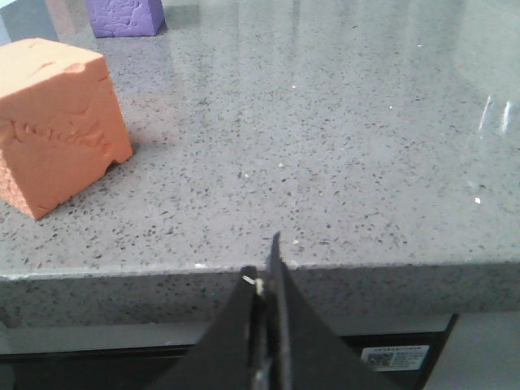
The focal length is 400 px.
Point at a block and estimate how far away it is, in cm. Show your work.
Location: (63, 133)
Opposite edges: (66, 45), (66, 200)
Span in the image = 200 - 45 = 155 px
Physical span: about 7.8 cm
Distance = focal length * physical span / span in the image = 400 * 7.8 / 155 = 20.1 cm
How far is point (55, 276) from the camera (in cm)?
16.7
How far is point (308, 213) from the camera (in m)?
0.19
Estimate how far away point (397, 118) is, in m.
0.25
